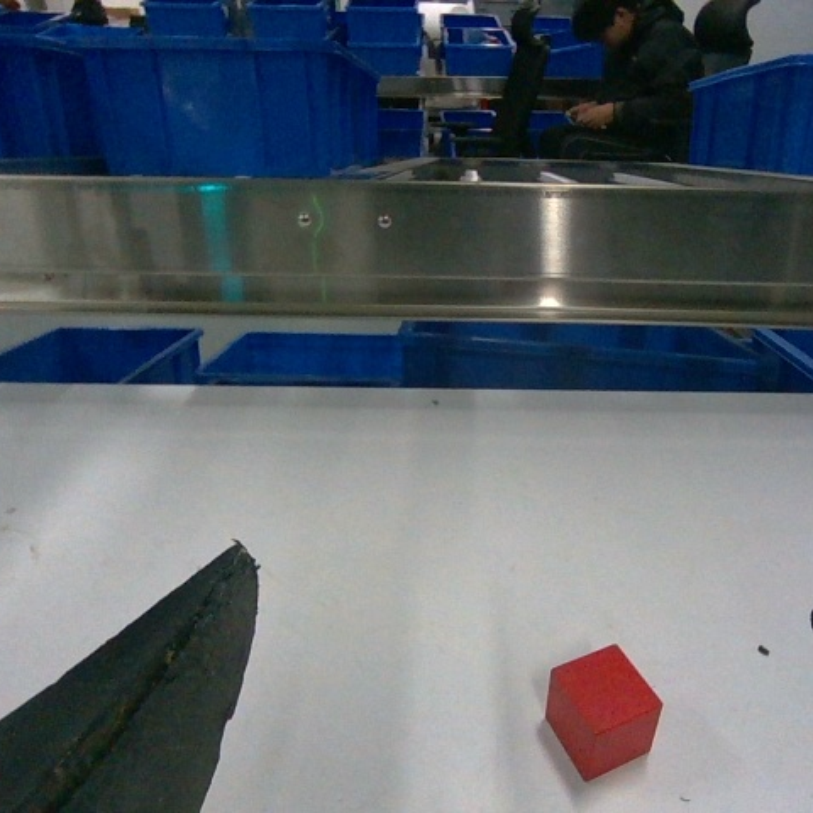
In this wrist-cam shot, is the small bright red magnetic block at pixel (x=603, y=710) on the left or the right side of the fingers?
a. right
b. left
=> a.
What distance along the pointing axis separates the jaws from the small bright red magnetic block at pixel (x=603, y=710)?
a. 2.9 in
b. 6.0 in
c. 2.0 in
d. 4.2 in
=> d.
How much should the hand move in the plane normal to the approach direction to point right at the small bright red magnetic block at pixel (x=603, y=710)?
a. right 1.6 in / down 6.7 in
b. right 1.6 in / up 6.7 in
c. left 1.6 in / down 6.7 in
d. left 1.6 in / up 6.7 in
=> a.
